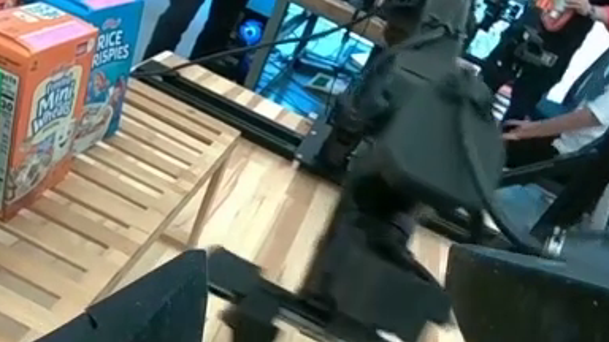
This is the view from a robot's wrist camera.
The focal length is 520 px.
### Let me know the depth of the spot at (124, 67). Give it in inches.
The estimated depth of the spot at (124, 67) from the camera is 15.7 in.

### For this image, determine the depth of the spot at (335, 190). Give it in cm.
The spot at (335, 190) sits 86.0 cm from the camera.

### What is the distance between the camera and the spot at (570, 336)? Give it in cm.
Seen from the camera, the spot at (570, 336) lies at a depth of 7.0 cm.

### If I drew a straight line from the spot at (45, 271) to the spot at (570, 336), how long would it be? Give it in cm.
Measured point to point, the spot at (45, 271) and the spot at (570, 336) are 30.9 cm apart.

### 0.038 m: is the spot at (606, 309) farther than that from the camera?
yep

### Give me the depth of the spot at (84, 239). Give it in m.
The spot at (84, 239) has a depth from the camera of 0.338 m.

